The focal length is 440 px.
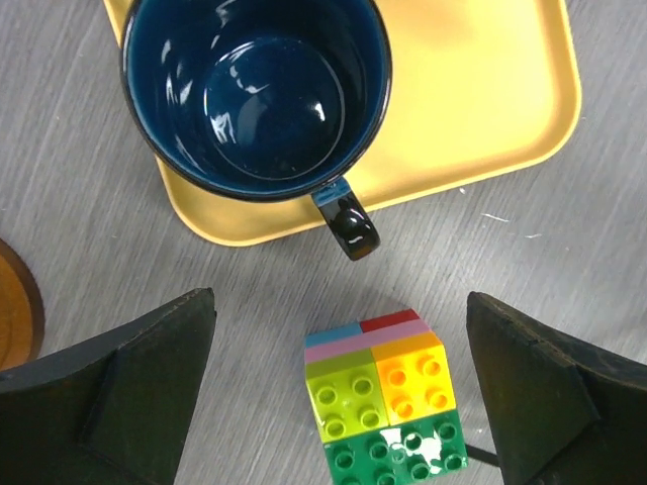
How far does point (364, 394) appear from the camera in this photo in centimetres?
18.9

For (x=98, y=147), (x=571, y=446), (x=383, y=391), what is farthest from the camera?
(x=98, y=147)

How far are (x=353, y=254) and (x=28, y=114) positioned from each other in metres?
0.18

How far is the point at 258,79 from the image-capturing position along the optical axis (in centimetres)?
21.4

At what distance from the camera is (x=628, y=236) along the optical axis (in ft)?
0.82

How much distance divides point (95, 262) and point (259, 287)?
88 mm

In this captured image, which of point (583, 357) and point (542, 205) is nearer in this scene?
point (583, 357)

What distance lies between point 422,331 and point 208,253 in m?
0.12

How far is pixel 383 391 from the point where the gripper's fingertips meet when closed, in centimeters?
6.8

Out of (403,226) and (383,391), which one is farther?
(403,226)

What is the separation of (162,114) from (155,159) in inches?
3.07

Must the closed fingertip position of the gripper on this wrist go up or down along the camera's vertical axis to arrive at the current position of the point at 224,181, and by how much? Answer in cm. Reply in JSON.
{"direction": "up", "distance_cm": 4.1}

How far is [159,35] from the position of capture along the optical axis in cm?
15.5

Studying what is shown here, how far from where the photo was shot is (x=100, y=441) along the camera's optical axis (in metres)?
0.08

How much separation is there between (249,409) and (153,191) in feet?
0.44

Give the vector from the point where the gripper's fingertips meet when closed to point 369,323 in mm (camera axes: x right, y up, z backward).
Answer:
(20, -26, -92)

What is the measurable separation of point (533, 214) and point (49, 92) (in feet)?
0.88

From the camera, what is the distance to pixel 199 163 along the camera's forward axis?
0.16 meters

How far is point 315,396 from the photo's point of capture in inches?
7.41

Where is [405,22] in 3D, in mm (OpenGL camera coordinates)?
(43, 115, -227)

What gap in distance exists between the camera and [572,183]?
24.4 cm

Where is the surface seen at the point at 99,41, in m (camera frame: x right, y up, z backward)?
(-0.112, 0.101, -0.225)

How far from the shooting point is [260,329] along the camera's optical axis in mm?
247

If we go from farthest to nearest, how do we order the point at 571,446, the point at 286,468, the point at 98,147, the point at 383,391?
the point at 286,468
the point at 98,147
the point at 383,391
the point at 571,446

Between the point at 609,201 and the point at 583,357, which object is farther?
the point at 609,201

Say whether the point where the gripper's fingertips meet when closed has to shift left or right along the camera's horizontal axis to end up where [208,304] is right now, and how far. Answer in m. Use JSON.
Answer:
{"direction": "left", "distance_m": 0.043}

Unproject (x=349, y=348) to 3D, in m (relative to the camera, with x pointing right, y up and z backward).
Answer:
(0.013, -0.052, -0.215)
